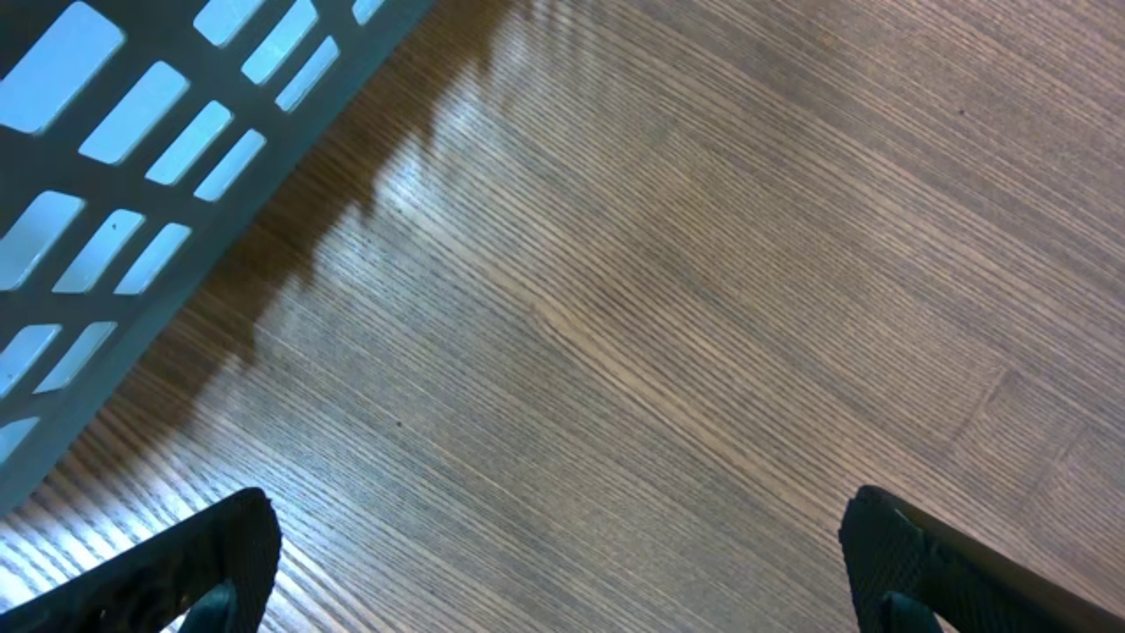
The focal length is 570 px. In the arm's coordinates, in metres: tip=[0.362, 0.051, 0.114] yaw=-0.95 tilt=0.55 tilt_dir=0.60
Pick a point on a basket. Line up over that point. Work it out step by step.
Basket: pixel (173, 97)
Where the gripper would land: (558, 434)
Gap right in the image ≈ -0.093 m
Gap up in the image ≈ 0.089 m
Image right, in the arm's axes = (cos(yaw), sin(yaw)) = (cos(-0.95), sin(-0.95)) = (0.582, -0.813)
Image up, in the arm's axes = (-sin(yaw), cos(yaw)) = (0.813, 0.582)
Move = gap right × image right + gap up × image up = -0.093 × (0.582, -0.813) + 0.089 × (0.813, 0.582) = (0.018, 0.127) m
Goal = tip + move = (0.362, 0.051) + (0.018, 0.127) = (0.380, 0.178) m
Distance to move = √(0.018² + 0.127²) = 0.128 m
Already lined up (within 0.02 m)? 0.128 ≥ 0.02, so no
